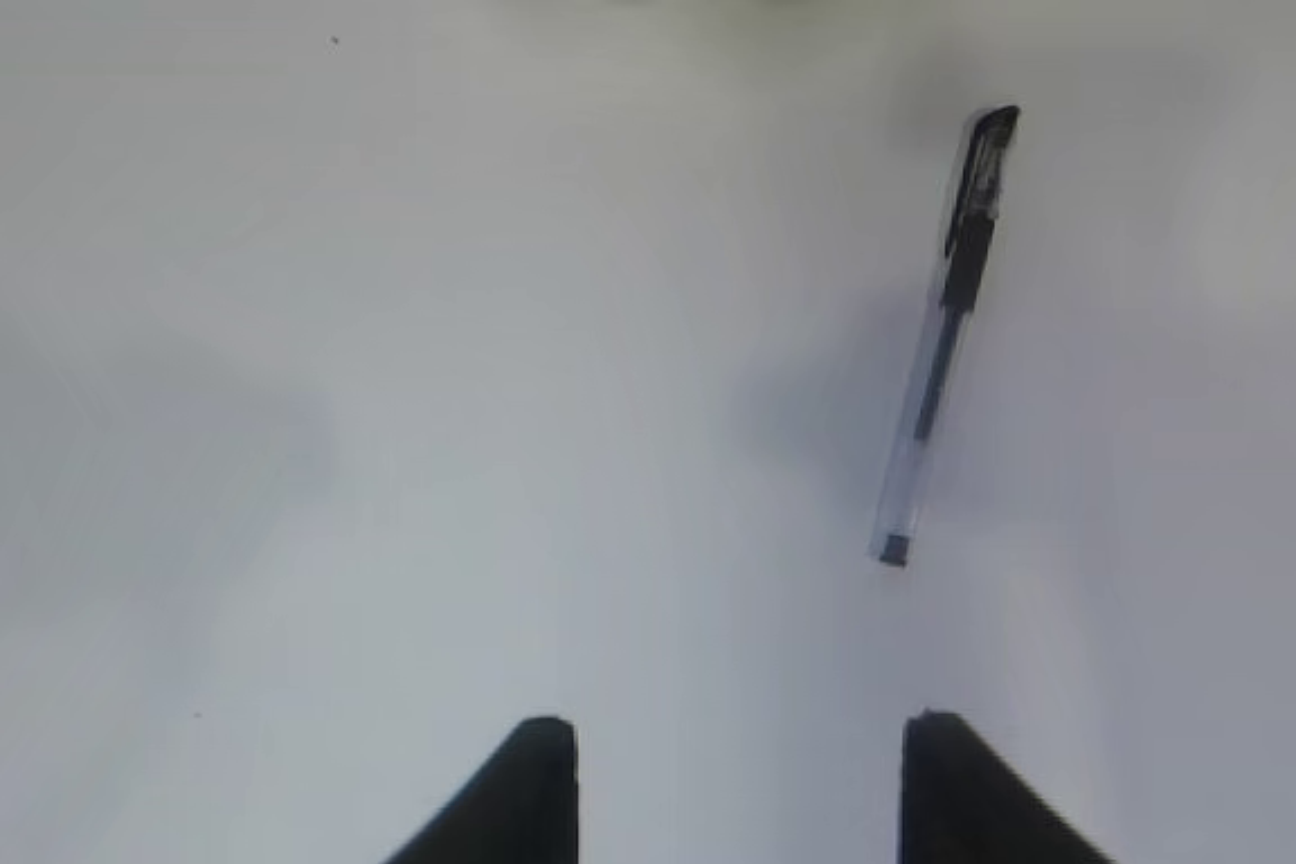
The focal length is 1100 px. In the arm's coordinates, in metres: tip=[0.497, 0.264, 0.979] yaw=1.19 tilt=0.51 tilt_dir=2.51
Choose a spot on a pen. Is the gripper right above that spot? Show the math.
Pen: pixel (993, 129)
Where the gripper would land: (634, 698)
Gap right in the image ~ 0.110 m
Gap up in the image ~ 0.178 m
Image right, in the arm's axes = (cos(yaw), sin(yaw)) = (cos(1.19), sin(1.19)) = (0.372, 0.928)
Image up, in the arm's axes = (-sin(yaw), cos(yaw)) = (-0.928, 0.372)
Move = gap right * image right + gap up * image up = 0.110 * (0.372, 0.928) + 0.178 * (-0.928, 0.372) = (-0.124, 0.168) m
New position = tip + move = (0.497, 0.264) + (-0.124, 0.168) = (0.373, 0.432) m
Distance to move = sqrt((-0.124)**2 + 0.168**2) = 0.209 m
Lined up (within 0.02 m)? 0.209 >= 0.02, so no
